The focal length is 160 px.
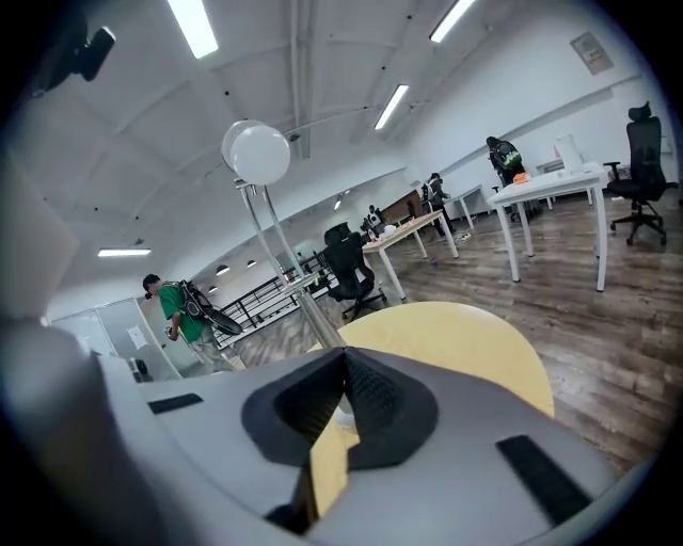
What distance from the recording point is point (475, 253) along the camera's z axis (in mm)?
1927

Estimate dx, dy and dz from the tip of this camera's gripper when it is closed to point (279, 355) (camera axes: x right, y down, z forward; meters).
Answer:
(-0.927, 1.208, 1.996)

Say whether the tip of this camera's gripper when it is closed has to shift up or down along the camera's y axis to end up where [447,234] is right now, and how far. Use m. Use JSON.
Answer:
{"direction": "up", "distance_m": 0.573}

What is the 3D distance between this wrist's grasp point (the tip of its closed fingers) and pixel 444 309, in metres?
0.382

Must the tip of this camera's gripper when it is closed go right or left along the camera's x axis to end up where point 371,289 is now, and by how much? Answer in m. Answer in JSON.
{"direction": "right", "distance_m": 0.346}

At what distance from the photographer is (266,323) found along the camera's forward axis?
12.903 feet

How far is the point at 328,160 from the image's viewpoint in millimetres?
3897

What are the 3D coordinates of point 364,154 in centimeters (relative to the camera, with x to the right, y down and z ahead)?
(61.7, -334.0, 406.9)

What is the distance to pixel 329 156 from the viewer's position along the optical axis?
12.746 ft

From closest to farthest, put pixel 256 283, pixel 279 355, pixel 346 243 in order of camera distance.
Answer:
1. pixel 346 243
2. pixel 279 355
3. pixel 256 283

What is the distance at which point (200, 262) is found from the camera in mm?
3389

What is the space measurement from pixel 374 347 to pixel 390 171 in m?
5.139

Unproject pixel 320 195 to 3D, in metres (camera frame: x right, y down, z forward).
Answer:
(-0.586, -1.933, 3.987)

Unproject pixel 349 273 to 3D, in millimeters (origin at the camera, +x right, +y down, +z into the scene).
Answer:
(71, 45, 1761)

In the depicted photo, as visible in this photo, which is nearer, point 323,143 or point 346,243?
point 346,243

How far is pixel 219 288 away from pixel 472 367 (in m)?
5.782

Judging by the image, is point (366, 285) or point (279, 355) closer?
point (366, 285)

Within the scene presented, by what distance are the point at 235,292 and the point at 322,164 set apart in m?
4.513

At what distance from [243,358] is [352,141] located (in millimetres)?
5828

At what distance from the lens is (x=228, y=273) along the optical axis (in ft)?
14.169

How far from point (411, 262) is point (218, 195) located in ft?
15.669

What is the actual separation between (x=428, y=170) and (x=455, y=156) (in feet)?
3.225

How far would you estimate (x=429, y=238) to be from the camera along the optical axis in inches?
153.34

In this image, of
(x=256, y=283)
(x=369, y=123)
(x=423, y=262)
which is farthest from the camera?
(x=256, y=283)

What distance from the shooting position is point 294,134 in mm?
2110

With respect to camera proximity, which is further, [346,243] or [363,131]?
[363,131]

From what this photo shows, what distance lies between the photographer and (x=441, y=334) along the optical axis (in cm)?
30.8
